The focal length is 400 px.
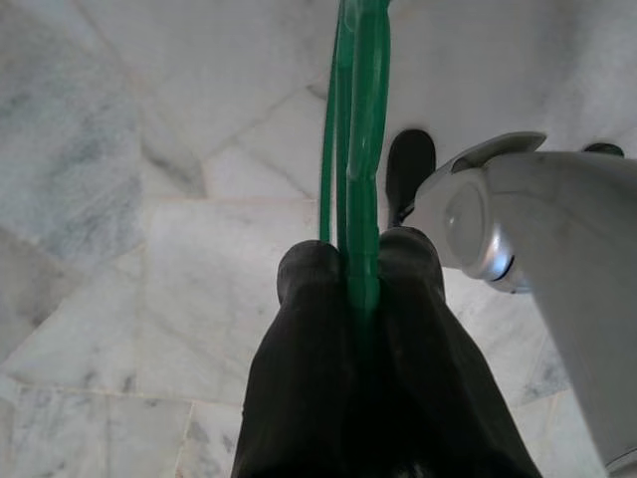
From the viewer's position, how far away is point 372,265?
0.07m

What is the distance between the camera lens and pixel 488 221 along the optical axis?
26.4cm

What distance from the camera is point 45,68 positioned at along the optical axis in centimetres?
57.9

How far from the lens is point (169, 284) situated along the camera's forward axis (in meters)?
0.68

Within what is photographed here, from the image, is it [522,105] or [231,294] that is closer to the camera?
[522,105]

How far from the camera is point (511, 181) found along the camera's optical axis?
24.5 cm

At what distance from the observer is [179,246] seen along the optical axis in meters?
0.66

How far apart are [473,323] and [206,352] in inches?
18.32

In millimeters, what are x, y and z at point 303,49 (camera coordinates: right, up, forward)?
(-23, 266, 564)

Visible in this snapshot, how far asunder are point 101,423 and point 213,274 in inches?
15.83

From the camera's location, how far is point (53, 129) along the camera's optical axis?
24.07 inches

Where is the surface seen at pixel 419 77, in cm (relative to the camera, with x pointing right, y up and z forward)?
(14.1, 22.7, 56.5)

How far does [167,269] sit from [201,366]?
192 millimetres

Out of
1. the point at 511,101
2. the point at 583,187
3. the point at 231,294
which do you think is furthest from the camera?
the point at 231,294

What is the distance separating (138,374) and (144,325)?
0.11 meters

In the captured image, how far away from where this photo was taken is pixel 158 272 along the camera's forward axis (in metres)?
0.67

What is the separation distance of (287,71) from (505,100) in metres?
0.31

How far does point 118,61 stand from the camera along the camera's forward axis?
22.58 inches

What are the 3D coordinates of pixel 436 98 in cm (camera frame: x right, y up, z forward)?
(16.7, 19.9, 57.1)

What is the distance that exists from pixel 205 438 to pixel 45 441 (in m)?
0.33

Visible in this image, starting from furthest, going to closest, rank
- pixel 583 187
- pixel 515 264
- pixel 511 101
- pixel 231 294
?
pixel 231 294 → pixel 511 101 → pixel 515 264 → pixel 583 187

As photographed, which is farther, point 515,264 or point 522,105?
point 522,105
